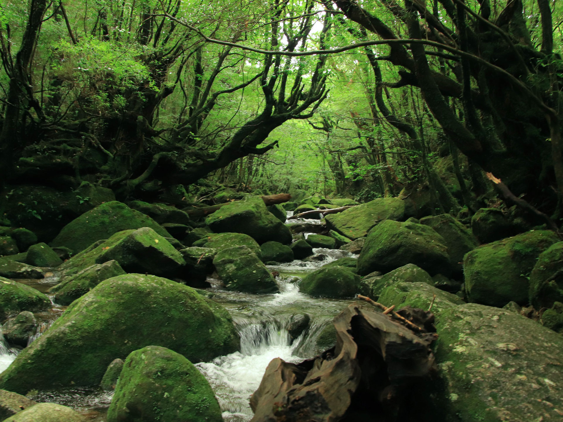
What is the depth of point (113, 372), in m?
3.768
